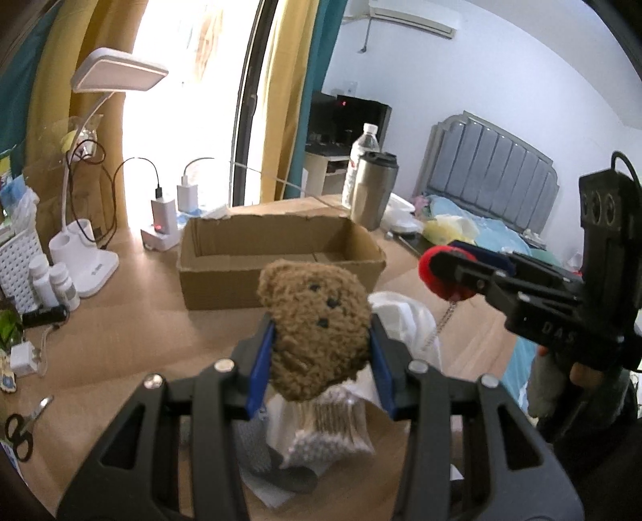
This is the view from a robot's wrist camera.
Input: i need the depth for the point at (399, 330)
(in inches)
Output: 8.5 in
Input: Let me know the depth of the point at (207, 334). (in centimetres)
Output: 24.7 cm
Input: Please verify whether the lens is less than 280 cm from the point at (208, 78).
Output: yes
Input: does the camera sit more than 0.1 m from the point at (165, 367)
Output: yes
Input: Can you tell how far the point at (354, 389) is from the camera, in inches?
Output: 7.5 in
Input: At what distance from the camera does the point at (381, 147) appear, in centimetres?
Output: 189.6 cm
